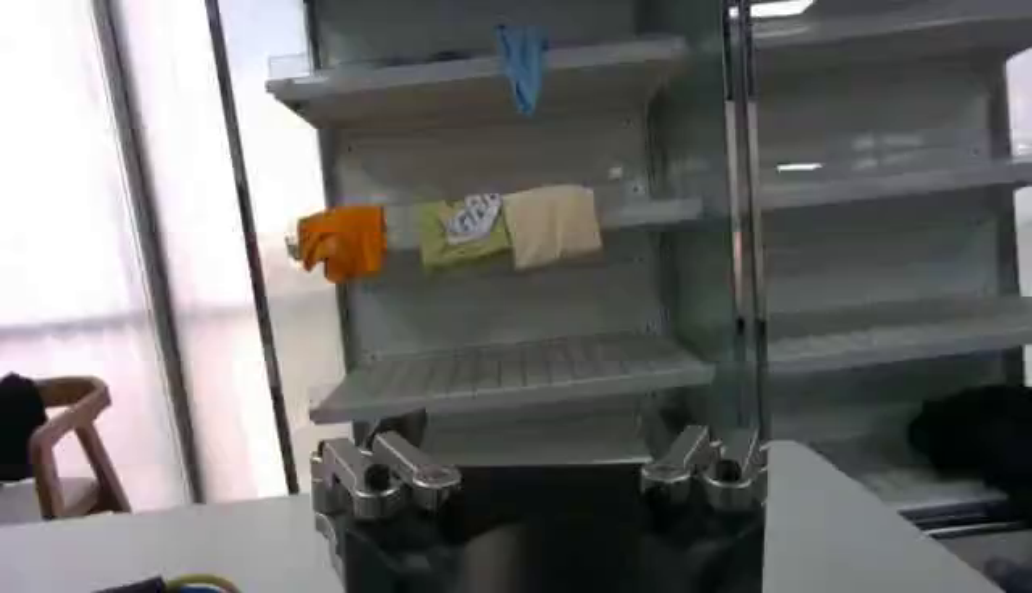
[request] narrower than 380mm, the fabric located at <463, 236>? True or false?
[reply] true
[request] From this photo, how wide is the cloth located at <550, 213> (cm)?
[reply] 18.5cm
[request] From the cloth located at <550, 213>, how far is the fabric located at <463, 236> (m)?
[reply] 0.190m
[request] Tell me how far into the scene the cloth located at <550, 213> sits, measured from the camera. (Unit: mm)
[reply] 1134mm
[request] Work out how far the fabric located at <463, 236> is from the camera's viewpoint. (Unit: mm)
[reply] 1128mm
